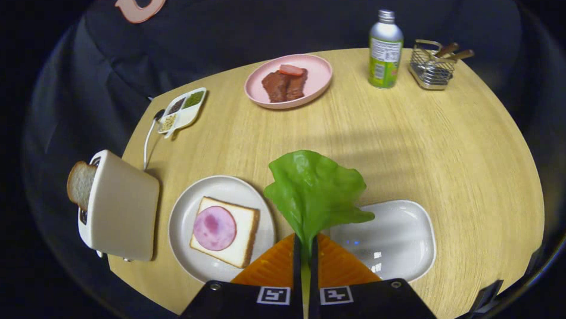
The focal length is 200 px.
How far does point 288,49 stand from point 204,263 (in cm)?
68.0

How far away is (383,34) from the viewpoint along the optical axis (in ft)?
0.742

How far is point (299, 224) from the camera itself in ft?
0.434

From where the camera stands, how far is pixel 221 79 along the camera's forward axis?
55.0 cm

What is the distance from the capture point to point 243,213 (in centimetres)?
27.0

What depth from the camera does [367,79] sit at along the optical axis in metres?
0.374

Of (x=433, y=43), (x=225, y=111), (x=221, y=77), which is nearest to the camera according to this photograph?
(x=433, y=43)

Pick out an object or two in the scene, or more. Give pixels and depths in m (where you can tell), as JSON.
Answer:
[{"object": "white cord", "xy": [146, 140]}, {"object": "metal bottle", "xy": [385, 50], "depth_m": 0.253}, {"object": "round white plate", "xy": [185, 220], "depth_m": 0.298}, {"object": "green lettuce leaf", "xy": [313, 191]}, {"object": "white oval tray", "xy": [403, 244], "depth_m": 0.196}, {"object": "cream toaster", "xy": [123, 208]}]

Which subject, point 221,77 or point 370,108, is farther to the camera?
point 221,77

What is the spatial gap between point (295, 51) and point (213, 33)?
0.298 meters

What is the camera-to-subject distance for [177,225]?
0.289 meters

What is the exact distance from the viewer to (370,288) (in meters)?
0.060

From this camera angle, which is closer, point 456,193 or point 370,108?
point 456,193

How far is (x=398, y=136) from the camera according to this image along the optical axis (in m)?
0.282

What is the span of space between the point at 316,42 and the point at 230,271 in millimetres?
686

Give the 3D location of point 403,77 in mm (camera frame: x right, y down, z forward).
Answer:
(269, -218, 347)

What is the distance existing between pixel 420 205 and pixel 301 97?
31.0 centimetres

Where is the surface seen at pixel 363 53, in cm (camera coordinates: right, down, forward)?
(21.6, -34.2, 43.9)
